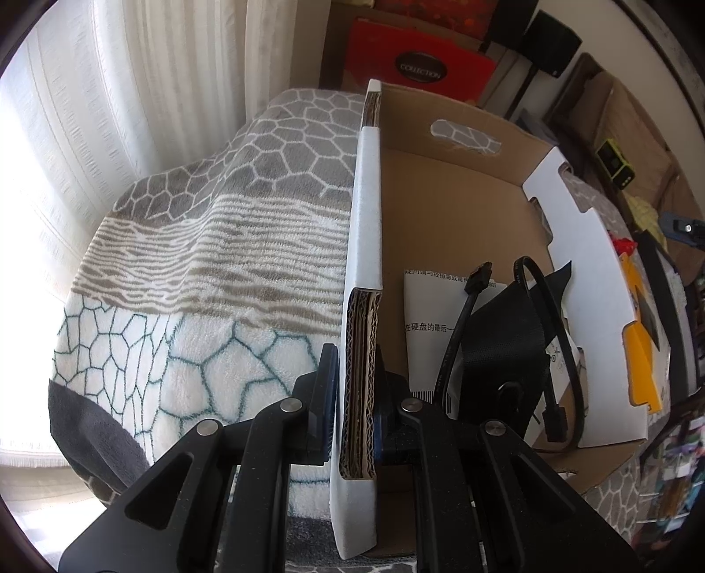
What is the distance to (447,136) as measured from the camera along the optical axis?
19.8 centimetres

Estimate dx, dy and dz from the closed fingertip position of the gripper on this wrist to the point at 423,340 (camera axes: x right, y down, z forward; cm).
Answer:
(3.8, -0.6, 0.7)

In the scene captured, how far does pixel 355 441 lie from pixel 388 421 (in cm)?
1.2

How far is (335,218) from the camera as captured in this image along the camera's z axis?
0.178 m

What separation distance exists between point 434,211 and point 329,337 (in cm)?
11.6

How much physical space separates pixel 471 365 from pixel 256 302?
11.5 centimetres

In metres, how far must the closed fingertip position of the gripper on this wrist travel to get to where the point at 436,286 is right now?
0.064

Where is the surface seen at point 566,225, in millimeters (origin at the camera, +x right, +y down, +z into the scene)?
(185, -51, 176)

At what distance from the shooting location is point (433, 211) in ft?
0.611

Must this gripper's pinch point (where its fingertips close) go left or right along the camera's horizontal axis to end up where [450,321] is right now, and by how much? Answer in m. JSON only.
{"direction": "right", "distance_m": 0.055}

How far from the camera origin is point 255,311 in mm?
143

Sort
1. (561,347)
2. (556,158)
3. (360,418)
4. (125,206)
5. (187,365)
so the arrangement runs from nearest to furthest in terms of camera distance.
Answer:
(360,418) → (187,365) → (561,347) → (556,158) → (125,206)

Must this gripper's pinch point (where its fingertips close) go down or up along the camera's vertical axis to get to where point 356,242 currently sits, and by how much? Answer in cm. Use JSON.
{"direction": "up", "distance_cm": 5.0}

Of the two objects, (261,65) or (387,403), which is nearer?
(387,403)

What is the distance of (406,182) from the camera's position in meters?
0.195

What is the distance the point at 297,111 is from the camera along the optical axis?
0.750 feet

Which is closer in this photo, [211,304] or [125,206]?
[211,304]

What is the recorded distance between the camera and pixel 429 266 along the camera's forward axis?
6.45 inches

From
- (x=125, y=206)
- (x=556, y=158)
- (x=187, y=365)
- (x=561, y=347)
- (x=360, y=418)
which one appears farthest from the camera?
(x=125, y=206)

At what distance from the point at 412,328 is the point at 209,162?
276 mm

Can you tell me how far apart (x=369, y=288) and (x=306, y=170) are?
14.5cm

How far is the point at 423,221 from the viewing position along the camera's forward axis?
179 millimetres

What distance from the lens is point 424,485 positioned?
5.0 cm

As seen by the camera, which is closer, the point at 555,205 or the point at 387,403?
the point at 387,403

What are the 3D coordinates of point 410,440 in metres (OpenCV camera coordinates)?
(0.017, 0.046, 0.070)

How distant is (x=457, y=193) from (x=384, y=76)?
0.461m

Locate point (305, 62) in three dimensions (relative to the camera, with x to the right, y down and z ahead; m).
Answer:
(-0.075, -0.365, 0.332)
